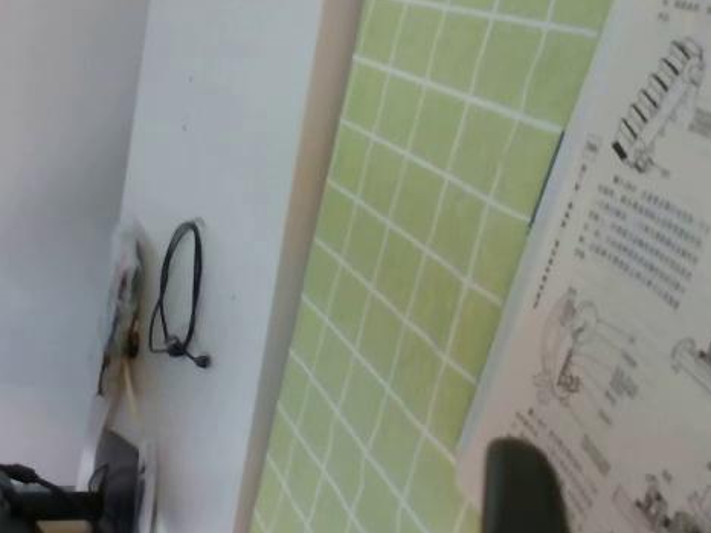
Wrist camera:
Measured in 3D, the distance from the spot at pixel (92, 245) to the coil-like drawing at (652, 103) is one hundred twenty-eight centimetres.
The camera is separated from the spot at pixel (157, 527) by eighty-eight centimetres.
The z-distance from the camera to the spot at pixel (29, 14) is one hundred thirty-three centimetres.
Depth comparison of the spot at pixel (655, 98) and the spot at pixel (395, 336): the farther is the spot at pixel (395, 336).
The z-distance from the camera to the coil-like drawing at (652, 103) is thirty-three centimetres.
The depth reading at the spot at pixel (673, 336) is twenty-nine centimetres.
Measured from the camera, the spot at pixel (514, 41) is forty-three centimetres away.
